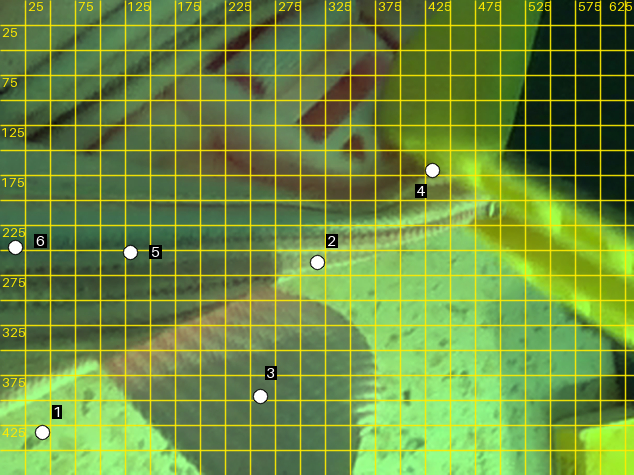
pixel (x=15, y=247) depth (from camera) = 99 mm
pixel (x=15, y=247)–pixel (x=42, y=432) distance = 79 mm
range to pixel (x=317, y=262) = 124 mm
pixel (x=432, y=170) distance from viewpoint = 127 mm
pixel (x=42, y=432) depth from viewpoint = 166 mm
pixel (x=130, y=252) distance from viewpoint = 106 mm
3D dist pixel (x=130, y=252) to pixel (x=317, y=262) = 30 mm
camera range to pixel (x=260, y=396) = 100 mm
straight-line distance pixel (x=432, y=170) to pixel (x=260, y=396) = 47 mm
